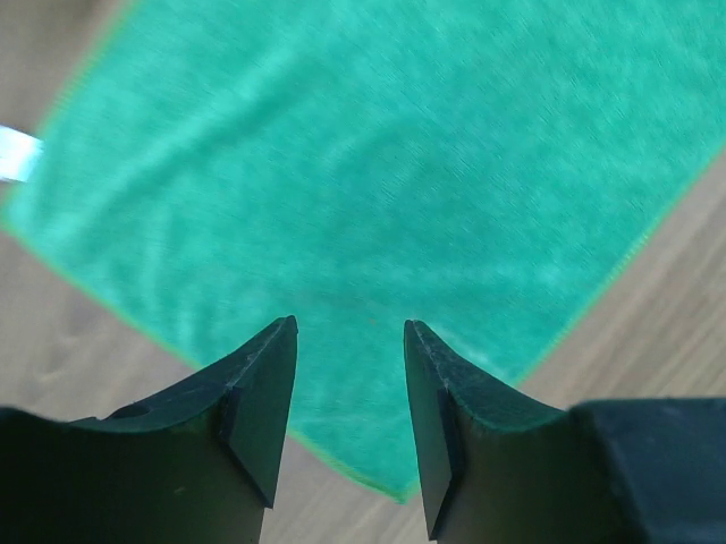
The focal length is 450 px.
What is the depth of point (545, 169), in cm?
23.5
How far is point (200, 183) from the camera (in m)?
0.233
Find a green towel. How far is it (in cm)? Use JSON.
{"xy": [359, 167], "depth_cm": 23.3}
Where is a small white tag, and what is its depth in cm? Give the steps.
Pixel: (20, 150)
Edge pixels: (20, 133), (20, 180)
Apparent size = 180 - 133 = 47 px
True size: about 2.4 cm
Distance from the camera = focal length * true size / apparent size = 450 * 2.4 / 47 = 23.0 cm
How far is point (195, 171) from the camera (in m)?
0.233
